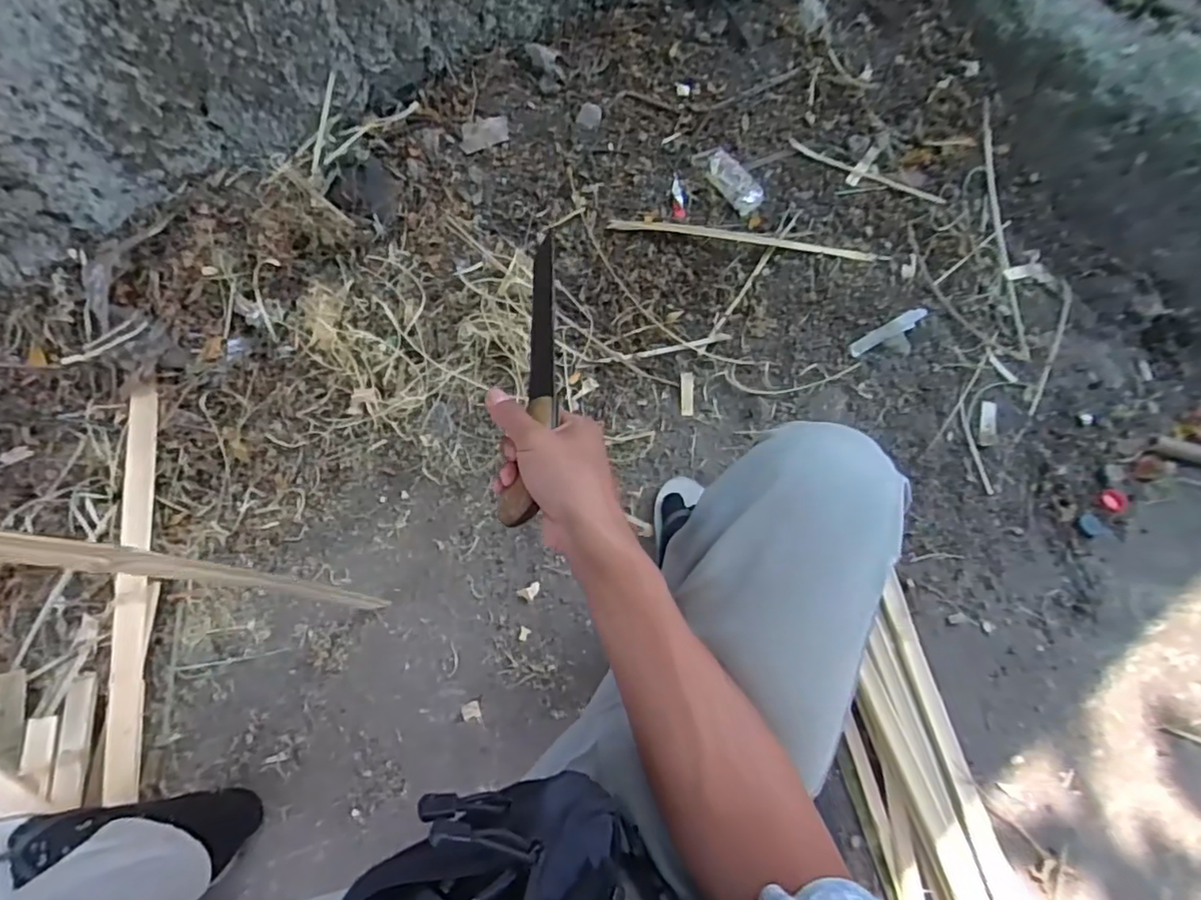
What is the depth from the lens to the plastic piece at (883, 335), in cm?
97.3
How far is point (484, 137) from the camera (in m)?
0.976
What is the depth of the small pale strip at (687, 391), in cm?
94.5
